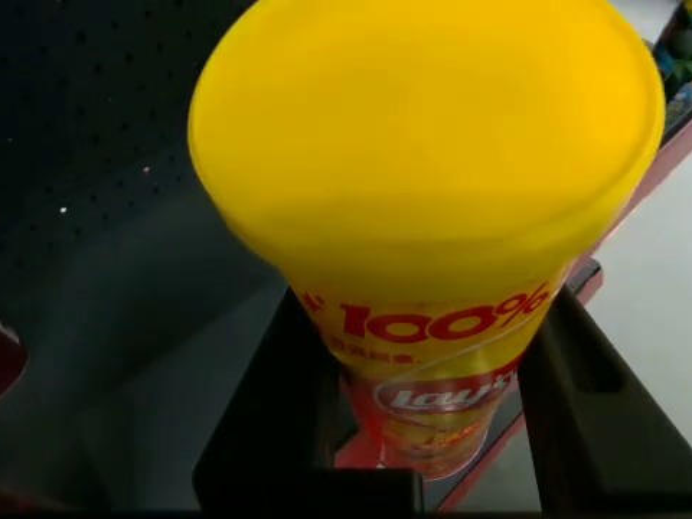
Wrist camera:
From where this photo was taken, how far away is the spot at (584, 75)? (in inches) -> roughly 2.4 inches
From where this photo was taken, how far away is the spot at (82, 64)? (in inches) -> roughly 15.3 inches
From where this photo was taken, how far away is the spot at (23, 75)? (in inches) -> roughly 14.5 inches
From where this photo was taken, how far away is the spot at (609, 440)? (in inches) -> roughly 2.6 inches
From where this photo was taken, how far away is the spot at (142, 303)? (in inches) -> roughly 16.3 inches
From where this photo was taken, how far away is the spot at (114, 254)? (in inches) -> roughly 17.7 inches
